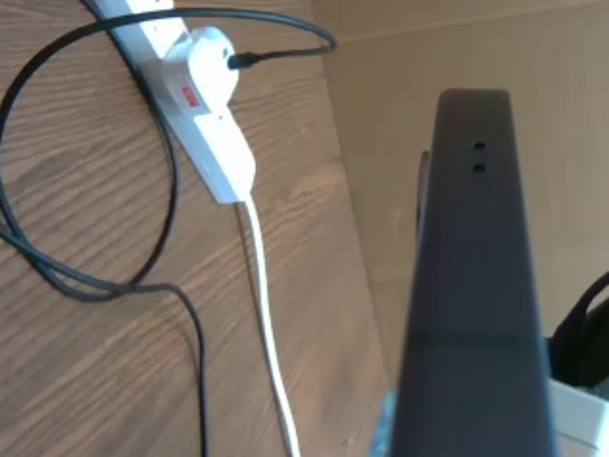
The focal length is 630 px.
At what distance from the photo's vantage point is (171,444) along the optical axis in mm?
485

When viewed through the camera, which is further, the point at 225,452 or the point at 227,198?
the point at 227,198

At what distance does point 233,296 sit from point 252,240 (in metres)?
0.07

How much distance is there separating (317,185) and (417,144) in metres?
0.20

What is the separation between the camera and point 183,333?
51.9 centimetres

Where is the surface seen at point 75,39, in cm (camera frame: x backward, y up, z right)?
(-43.5, 11.8, -14.0)

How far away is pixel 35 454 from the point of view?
0.37m

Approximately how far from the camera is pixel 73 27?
454mm

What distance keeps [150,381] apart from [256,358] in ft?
0.56

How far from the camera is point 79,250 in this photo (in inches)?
16.79

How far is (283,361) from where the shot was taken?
692mm

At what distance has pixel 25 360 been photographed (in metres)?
0.37

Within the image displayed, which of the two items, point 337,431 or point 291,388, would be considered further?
point 337,431

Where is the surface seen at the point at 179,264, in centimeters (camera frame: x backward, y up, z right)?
(-53.1, -3.0, -9.7)

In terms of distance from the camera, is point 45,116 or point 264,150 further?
point 264,150

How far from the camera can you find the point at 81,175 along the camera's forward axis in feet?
1.44

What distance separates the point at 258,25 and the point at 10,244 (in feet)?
1.50
